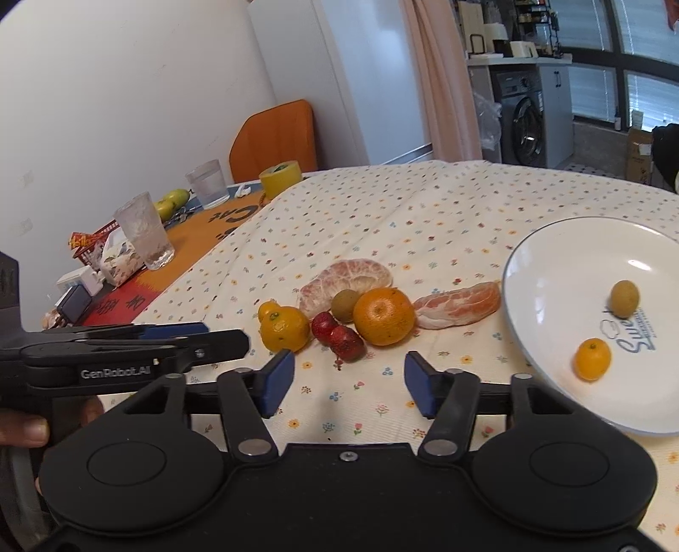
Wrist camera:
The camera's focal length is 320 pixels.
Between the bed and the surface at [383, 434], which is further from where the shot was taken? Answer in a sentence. This photo doesn't show any bed.
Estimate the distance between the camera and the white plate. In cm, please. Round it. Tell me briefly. Maybe 21 cm.
